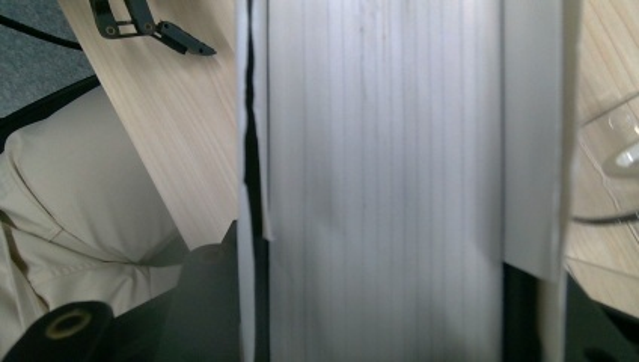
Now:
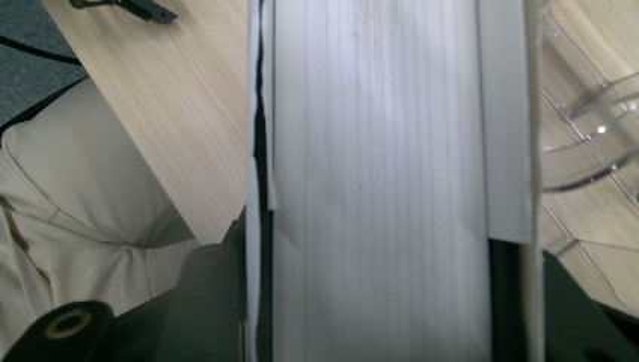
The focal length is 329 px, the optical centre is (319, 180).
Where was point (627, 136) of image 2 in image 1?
out of view
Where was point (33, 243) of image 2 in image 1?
[34, 266]
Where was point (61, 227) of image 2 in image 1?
[63, 246]
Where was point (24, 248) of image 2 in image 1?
[24, 271]
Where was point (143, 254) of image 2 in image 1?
[148, 275]
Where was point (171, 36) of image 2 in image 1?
[205, 69]
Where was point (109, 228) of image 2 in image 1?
[113, 248]
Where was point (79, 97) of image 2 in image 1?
[92, 109]
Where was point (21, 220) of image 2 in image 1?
[22, 240]
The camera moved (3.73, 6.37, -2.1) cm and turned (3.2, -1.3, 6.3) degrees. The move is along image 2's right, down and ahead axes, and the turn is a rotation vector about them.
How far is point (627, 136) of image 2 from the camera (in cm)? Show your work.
Same point in image 1: out of view, so can't triangulate
Depth by eye ~ 25.5 cm
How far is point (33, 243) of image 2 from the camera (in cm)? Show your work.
Same point in image 1: (34, 266)
Lens distortion: small
Without the rotation = (34, 266) rotated by (-3.2, 1.3, -6.3) degrees = (54, 315)
Shift in y = 315 - 243 = 72 px
Pixels from centre = 315 - 180 = 135 px
Depth = (focal length * move down - pixels from centre * move ahead) / shift = (329 * 6.37 - 135 * (-2.1)) / 72 = (2095.73 - (-283.5)) / 72 = 2379.23 / 72 = 33.0 cm
